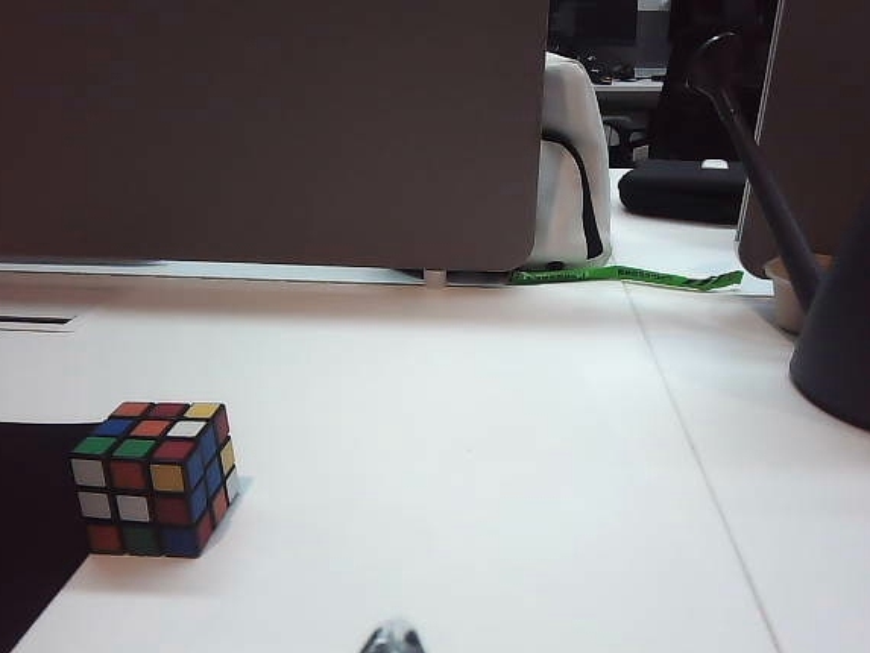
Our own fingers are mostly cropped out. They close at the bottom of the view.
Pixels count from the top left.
Question: How far off are the gripper fingertips from the cube @ x=155, y=479 (m)?
Answer: 0.28 metres

